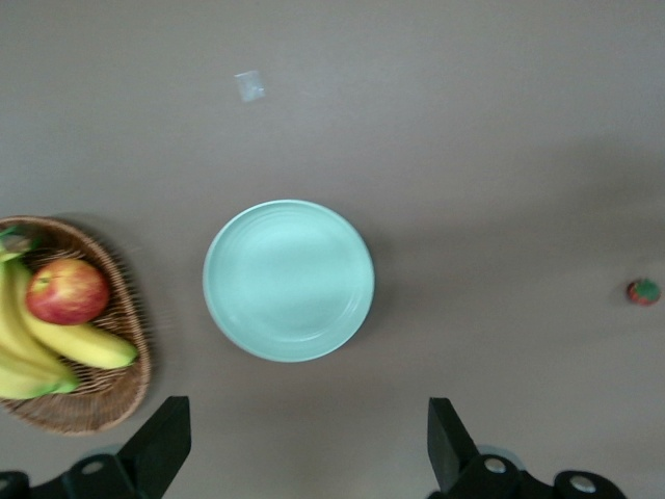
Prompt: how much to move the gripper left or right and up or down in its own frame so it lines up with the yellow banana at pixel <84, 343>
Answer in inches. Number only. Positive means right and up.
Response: [-11.0, -2.6]

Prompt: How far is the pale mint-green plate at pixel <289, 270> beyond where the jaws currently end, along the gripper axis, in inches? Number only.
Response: 13.0

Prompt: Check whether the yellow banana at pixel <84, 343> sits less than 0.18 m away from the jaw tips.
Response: No.

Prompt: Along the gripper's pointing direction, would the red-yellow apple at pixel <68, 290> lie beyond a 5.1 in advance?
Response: Yes.

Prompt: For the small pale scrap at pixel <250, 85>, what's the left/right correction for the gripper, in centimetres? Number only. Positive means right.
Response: -8.5

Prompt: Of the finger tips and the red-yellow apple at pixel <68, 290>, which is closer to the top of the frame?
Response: The red-yellow apple at pixel <68, 290>.

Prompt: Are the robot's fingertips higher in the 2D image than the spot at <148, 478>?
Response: Yes.

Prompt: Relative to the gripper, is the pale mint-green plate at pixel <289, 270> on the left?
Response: Yes.

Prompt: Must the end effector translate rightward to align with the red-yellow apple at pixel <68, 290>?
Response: No.

